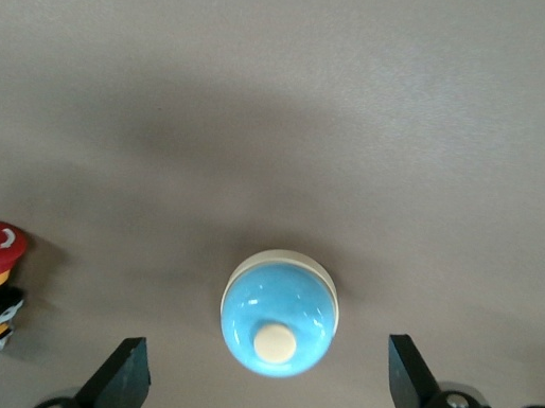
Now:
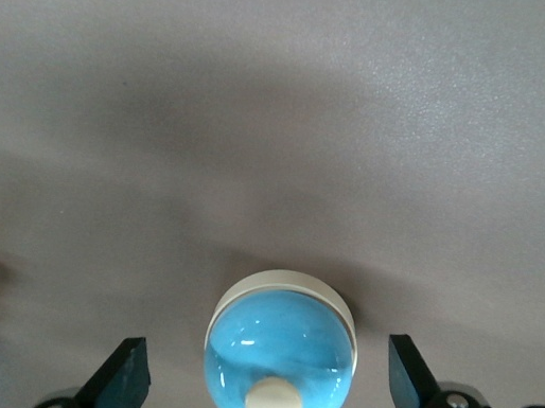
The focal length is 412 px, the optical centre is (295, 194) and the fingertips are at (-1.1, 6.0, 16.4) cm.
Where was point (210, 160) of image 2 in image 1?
[223, 166]
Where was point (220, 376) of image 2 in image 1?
[233, 329]
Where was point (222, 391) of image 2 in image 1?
[236, 339]
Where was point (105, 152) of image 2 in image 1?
[144, 161]
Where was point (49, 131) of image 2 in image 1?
[101, 145]
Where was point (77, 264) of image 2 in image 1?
[120, 248]
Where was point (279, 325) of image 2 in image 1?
[278, 288]
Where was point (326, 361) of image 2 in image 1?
[313, 315]
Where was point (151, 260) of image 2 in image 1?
[177, 243]
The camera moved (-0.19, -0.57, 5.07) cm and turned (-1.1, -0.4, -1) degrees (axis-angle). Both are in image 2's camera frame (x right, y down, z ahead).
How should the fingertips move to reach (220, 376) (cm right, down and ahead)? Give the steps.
Same point in image 1: (233, 329)
Lens distortion: small
With the camera's turn undone = (233, 329) rotated by (1.1, 0.4, 1) degrees = (234, 319)
Parallax in y = 319 - 376 = -57 px
Pixels from centre = 319 - 194 = 125 px
Depth = (focal length * move down - pixels from centre * move ahead) / parallax = (412 * (-0.57) - 125 * 5.07) / (-57) = (-234.84 - 633.75) / (-57) = -868.59 / (-57) = 15.2 cm
Right of the camera = (x - centre x) * depth / focal length = (220 - 295) * 15.2 / 412 = -2.8 cm
Down from the camera = (y - centre y) * depth / focal length = (376 - 194) * 15.2 / 412 = 6.7 cm
From the fingertips = (right, down, depth) - fingertips = (-2.8, 6.7, 15.2) - (-1.1, 6.0, 16.4) = (-1.7, 0.7, -1.2) cm
Between the fingers? yes
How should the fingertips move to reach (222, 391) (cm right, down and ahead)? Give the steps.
Same point in image 1: (236, 339)
Lens distortion: small
With the camera's turn undone = (236, 339) rotated by (1.1, 0.4, 1) degrees = (237, 329)
Parallax in y = 329 - 391 = -62 px
Pixels from centre = 329 - 194 = 135 px
Depth = (focal length * move down - pixels from centre * move ahead) / parallax = (412 * (-0.57) - 135 * 5.07) / (-62) = (-234.84 - 684.45) / (-62) = -919.29 / (-62) = 14.8 cm
Right of the camera = (x - centre x) * depth / focal length = (222 - 295) * 14.8 / 412 = -2.6 cm
Down from the camera = (y - centre y) * depth / focal length = (391 - 194) * 14.8 / 412 = 7.1 cm
From the fingertips = (right, down, depth) - fingertips = (-2.6, 7.1, 14.8) - (-1.1, 6.0, 16.4) = (-1.5, 1.1, -1.6) cm
Between the fingers? yes
